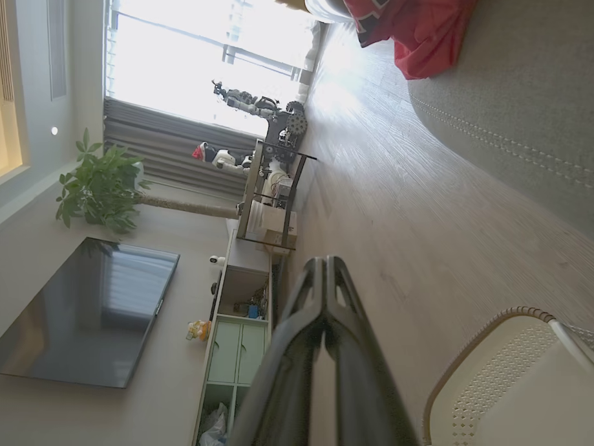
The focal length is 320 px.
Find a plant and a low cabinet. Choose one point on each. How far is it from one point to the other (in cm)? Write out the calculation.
Plant: at (100, 189), depth ~ 327.6 cm
Low cabinet: at (239, 344), depth ~ 185.4 cm
Offset in the image plane ~ 206.6 cm
Depth offset = 327.6 - 185.4 = 142.2 cm
Total distance = sqrt(offset in the image plane**2 + depth offset**2) = sqrt(206.6**2 + 142.2**2) = 250.8 cm
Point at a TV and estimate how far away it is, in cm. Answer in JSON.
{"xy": [84, 312], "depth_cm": 215.1}
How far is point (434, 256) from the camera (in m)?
0.815
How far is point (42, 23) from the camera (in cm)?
286.2
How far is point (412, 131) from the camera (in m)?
1.062
